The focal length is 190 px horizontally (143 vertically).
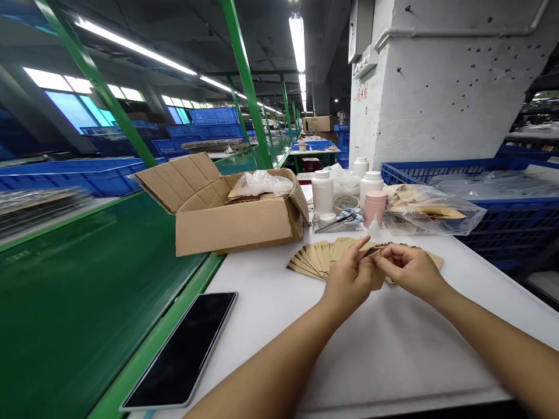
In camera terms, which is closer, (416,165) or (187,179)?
(187,179)

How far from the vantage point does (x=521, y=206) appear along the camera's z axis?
412 millimetres

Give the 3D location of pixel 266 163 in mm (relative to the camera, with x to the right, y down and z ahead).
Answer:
(-61, -354, 1124)

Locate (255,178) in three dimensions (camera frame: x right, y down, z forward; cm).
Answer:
(-6.2, -12.0, 56.9)

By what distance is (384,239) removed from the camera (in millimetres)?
438

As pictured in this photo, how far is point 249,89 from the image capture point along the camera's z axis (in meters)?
0.89

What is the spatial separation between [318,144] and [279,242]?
2.20 meters

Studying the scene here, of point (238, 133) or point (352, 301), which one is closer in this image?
point (352, 301)

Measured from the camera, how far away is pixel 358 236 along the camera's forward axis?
47.2 centimetres

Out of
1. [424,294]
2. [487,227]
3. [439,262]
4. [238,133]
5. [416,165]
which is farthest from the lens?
[238,133]

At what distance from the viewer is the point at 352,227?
52.0 cm

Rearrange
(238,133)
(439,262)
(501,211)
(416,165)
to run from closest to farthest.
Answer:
1. (439,262)
2. (501,211)
3. (416,165)
4. (238,133)

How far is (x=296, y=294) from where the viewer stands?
343 millimetres

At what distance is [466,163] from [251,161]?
262.6cm

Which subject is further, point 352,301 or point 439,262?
point 439,262

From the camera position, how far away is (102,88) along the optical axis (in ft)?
3.49

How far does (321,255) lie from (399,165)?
913 mm

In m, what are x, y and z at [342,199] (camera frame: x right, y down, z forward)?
(0.225, -0.046, 0.631)

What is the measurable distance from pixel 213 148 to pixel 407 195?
2.49m

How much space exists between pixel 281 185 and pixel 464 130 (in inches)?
42.64

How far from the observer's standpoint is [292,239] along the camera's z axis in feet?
1.53

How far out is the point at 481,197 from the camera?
0.57m

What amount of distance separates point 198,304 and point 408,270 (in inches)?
13.96
